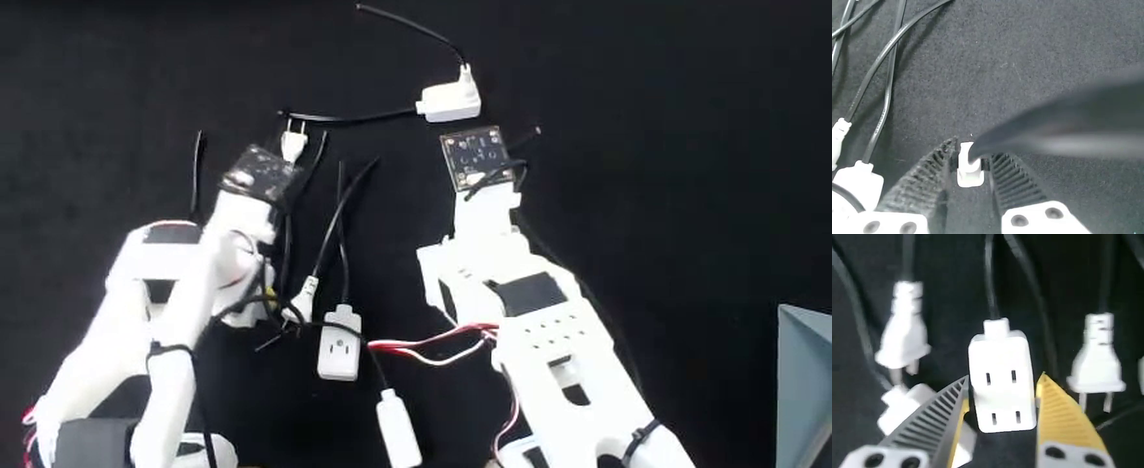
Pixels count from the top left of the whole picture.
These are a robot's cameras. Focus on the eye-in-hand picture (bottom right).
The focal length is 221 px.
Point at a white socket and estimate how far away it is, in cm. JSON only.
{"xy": [1000, 363], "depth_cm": 11.0}
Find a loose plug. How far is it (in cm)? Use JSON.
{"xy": [1097, 365], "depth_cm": 10.5}
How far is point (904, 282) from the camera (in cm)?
11.2
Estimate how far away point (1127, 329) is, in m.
0.112
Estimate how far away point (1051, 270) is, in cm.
10.7
